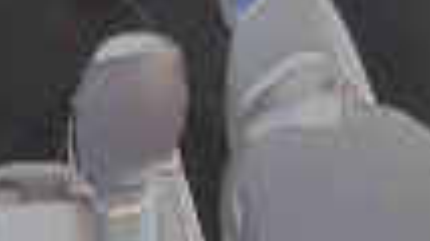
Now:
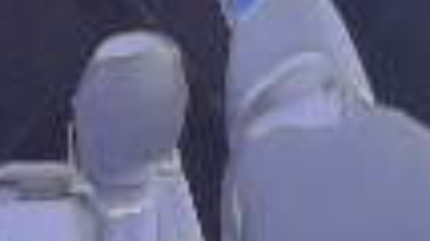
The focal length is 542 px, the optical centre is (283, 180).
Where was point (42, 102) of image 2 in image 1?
[40, 102]
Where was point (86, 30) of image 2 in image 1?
[84, 31]
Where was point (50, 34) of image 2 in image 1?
[45, 34]
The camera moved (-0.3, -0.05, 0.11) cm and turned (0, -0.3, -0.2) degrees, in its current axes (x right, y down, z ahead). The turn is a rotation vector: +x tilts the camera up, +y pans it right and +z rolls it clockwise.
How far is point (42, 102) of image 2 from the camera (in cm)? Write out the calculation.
In image 1: (40, 102)
Lens distortion: too large to triangulate
Depth by eye ≈ 74.3 cm
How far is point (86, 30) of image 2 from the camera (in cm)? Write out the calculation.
In image 1: (84, 31)
Lens distortion: too large to triangulate
Depth by eye ≈ 78.5 cm
